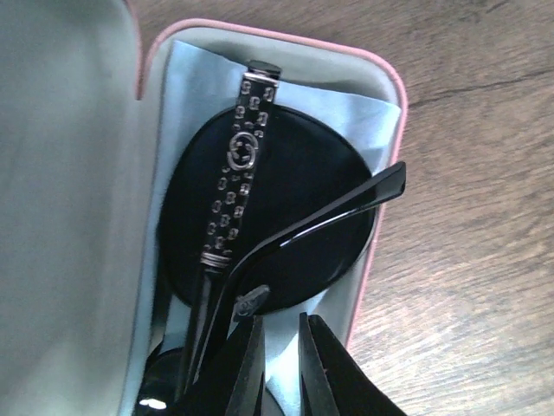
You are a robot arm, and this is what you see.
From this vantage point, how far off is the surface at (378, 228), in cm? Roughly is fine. approx. 11 cm
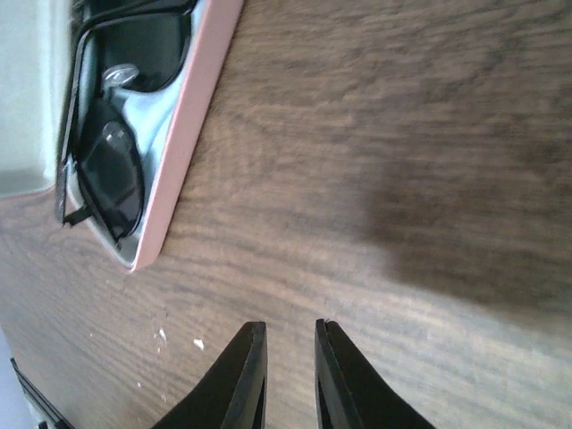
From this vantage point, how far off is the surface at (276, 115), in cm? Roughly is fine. approx. 11 cm
